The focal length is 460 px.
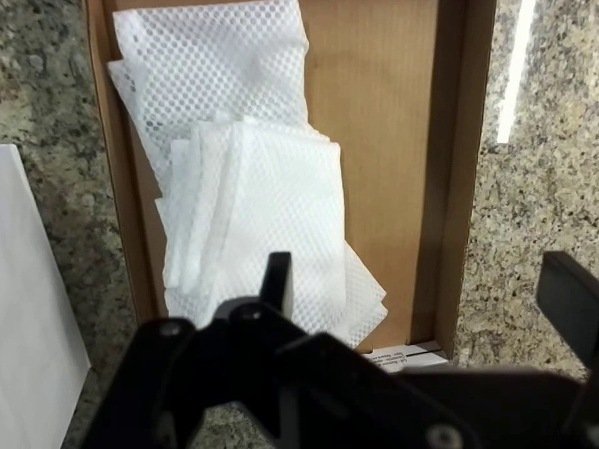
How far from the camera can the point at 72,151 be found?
0.41m

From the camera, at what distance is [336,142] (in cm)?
43.9

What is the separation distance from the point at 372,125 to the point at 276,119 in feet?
0.36

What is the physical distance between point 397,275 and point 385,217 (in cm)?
7.5

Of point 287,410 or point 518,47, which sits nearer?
point 287,410

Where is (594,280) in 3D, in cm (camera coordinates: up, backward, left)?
(-1.7, -12.8, -8.6)

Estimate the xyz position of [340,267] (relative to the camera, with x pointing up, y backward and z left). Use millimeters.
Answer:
(-37, -399, -36)

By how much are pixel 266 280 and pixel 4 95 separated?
351mm

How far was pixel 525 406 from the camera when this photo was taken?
3.27 inches

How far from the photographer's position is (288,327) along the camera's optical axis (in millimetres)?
110

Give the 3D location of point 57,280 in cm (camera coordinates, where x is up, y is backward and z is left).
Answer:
(-5.1, -43.0, 21.7)

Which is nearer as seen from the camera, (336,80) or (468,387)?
(468,387)

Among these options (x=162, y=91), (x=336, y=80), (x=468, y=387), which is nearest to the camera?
(x=468, y=387)

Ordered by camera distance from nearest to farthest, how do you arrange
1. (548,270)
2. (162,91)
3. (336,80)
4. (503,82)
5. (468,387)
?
(468,387)
(548,270)
(162,91)
(336,80)
(503,82)

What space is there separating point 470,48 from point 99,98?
0.32 m

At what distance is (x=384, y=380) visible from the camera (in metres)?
0.08

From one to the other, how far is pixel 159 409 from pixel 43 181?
1.259 ft

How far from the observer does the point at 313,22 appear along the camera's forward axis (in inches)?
15.53

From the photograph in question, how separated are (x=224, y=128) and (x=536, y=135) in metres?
0.34

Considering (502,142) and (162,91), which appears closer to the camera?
(162,91)

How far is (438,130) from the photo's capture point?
0.45 meters

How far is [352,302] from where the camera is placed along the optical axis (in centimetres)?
43.4

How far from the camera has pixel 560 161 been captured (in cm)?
50.0
